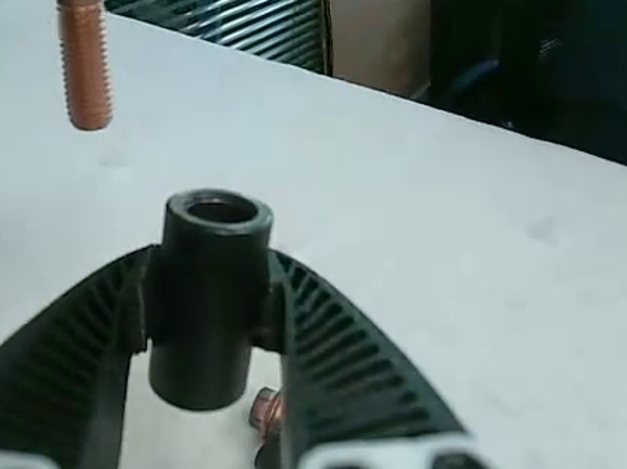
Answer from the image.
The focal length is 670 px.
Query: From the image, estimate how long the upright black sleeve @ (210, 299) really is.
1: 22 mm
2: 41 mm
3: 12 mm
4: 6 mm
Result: 2
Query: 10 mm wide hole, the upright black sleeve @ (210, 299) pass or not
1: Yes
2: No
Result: 2
